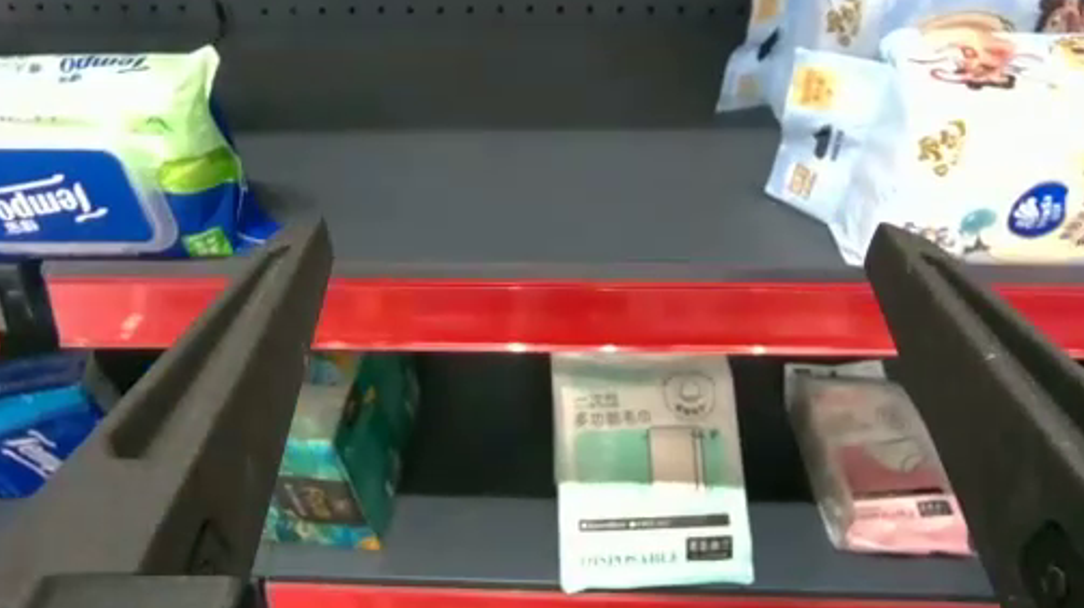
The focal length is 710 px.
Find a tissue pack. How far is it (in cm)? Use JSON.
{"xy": [1037, 147], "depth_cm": 29.6}
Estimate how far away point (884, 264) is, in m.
0.125
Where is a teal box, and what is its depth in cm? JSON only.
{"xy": [358, 397], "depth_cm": 60.2}
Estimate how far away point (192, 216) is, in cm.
37.0
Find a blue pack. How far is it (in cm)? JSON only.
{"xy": [7, 415], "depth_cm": 65.2}
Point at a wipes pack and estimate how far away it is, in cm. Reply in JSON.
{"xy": [46, 156], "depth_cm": 33.7}
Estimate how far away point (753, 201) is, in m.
0.411
